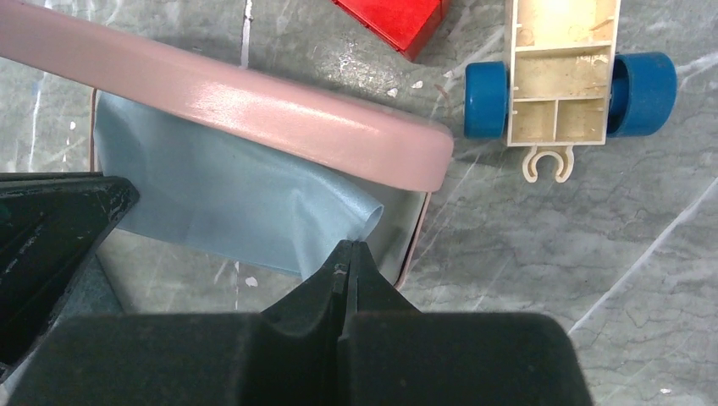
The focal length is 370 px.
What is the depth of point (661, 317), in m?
0.156
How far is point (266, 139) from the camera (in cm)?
8.4
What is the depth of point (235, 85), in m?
0.082
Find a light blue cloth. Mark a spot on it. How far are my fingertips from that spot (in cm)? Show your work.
Where the fingertips would meet: pixel (351, 247), depth ≈ 14.9 cm
Light blue cloth: pixel (243, 202), depth ≈ 16.4 cm
Ahead = object depth - fingertip depth = 16.4 - 14.9 = 1.5 cm
Right of the fingertips ≈ -4.9 cm
Down from the fingertips ≈ -1.8 cm
Total distance = √(ahead² + right² + down²) = √(1.5² + (-4.9)² + (-1.8)²) = 5.4 cm
